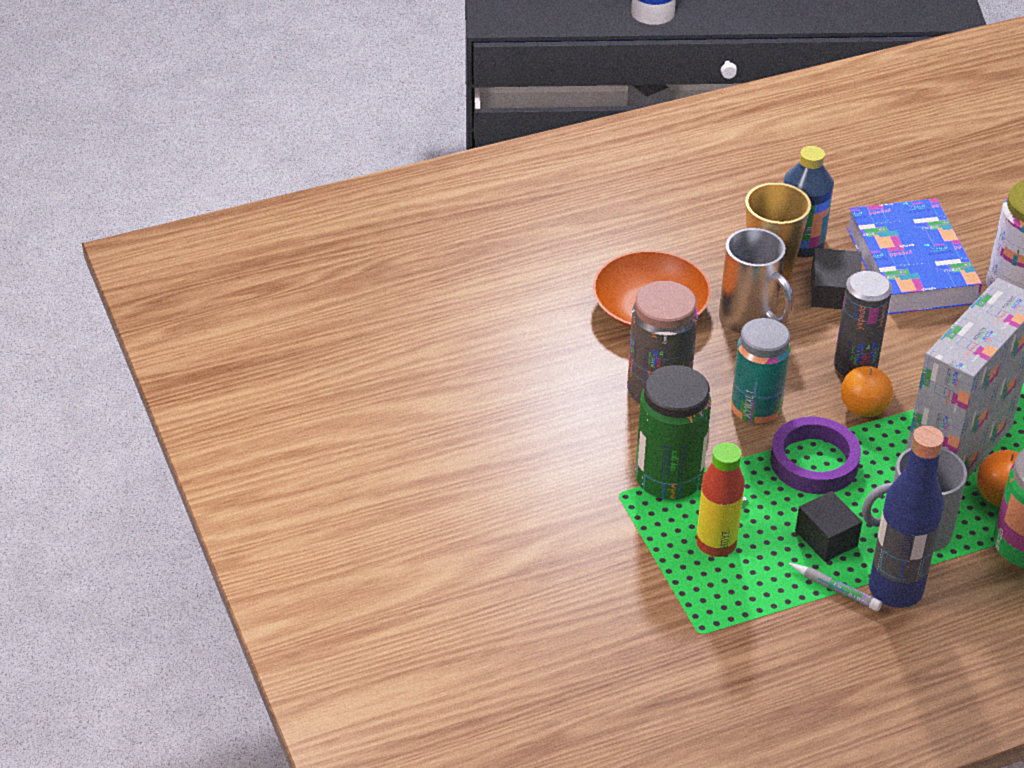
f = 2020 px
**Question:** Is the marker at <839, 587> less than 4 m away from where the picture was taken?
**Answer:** Yes

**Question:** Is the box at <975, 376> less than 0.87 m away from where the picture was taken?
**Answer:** No

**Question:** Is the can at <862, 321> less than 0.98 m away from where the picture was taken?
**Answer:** No

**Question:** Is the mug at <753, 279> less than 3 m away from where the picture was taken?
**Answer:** Yes

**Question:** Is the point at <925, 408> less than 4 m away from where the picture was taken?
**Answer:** Yes

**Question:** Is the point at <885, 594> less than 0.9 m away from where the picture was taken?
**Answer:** No

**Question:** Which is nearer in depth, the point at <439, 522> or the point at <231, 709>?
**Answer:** point at <439, 522>

